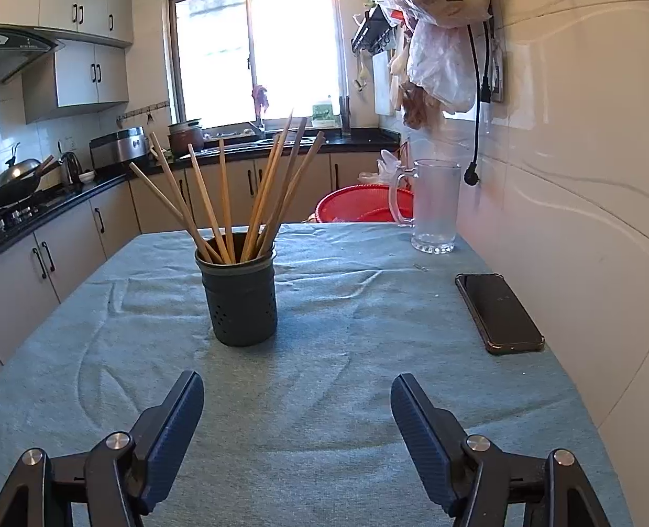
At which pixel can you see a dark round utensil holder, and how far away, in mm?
(243, 297), 304 mm

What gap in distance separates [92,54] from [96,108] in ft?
1.341

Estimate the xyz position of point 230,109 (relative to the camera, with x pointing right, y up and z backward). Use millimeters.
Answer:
(-605, 1053, -1935)

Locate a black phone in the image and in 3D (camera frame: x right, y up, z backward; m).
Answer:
(499, 313), at (0.219, -0.057, -0.356)

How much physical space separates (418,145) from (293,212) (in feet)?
2.336

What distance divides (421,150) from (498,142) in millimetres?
569

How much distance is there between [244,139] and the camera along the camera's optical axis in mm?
1926

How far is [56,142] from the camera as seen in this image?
1.371 metres

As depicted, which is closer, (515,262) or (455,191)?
(455,191)

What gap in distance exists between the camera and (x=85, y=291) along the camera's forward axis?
17.17 inches

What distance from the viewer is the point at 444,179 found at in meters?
0.484

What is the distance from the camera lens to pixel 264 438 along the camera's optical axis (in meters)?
0.226

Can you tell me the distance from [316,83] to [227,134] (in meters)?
0.679

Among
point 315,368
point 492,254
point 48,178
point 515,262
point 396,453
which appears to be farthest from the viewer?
point 48,178

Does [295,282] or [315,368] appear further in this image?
[295,282]

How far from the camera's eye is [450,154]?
0.860m

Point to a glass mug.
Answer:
[433, 208]

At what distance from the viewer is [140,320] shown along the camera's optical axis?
0.370m

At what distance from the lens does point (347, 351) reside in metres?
0.323

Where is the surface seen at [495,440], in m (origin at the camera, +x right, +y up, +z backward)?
(0.146, -0.141, -0.209)

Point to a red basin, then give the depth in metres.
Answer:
[363, 203], 1.061 metres
